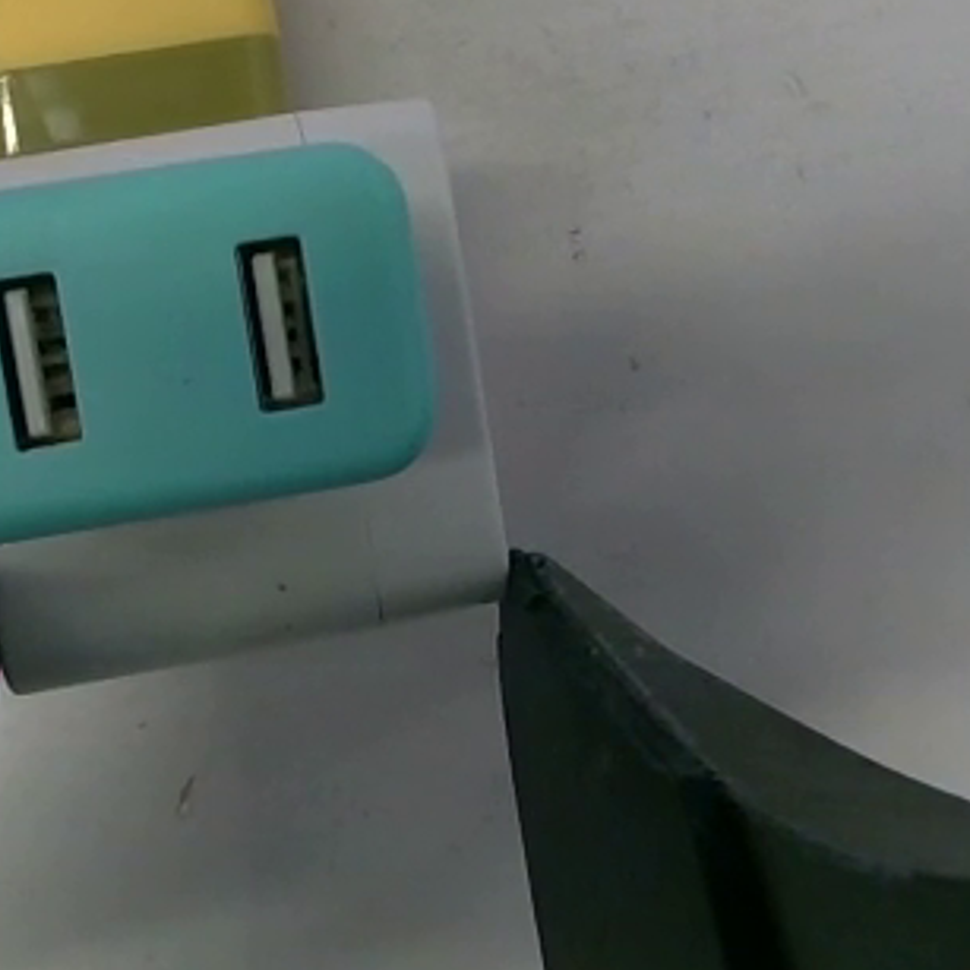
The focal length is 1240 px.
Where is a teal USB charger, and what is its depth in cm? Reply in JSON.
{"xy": [169, 339], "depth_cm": 11.1}
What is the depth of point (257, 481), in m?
0.113
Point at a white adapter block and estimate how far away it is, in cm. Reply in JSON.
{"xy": [105, 605], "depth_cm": 13.8}
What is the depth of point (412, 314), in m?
0.115
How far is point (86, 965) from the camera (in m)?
0.200
